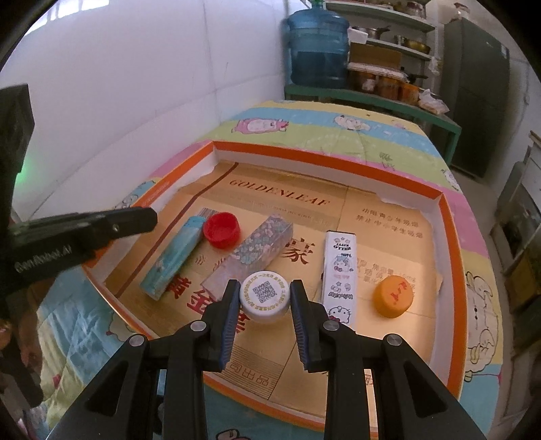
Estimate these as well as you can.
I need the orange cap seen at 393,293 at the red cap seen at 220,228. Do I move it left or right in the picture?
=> Left.
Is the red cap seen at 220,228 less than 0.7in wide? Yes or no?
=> No.
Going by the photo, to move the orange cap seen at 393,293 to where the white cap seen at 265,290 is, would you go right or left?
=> Left.
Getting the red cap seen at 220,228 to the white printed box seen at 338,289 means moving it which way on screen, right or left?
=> Right.
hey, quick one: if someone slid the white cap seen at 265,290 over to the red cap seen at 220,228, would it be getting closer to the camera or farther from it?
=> Farther.
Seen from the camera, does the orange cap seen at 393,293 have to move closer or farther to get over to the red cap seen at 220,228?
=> Farther.
